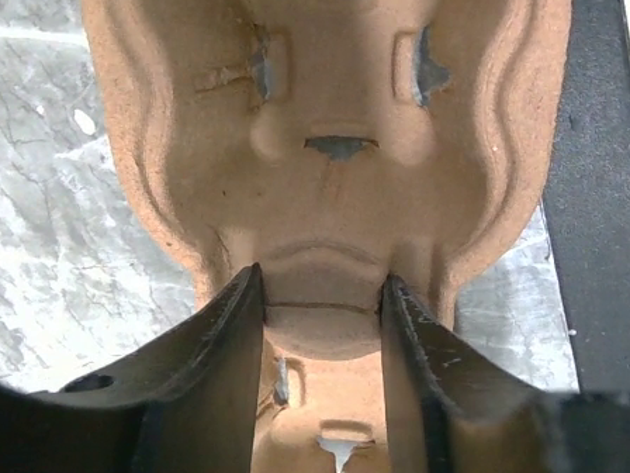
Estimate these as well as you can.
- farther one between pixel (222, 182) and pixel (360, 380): pixel (360, 380)
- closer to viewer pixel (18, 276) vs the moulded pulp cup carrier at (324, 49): the moulded pulp cup carrier at (324, 49)
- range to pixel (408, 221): 146mm
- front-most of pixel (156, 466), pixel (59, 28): pixel (156, 466)
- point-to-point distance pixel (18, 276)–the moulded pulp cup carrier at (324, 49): 142mm
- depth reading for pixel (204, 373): 84mm
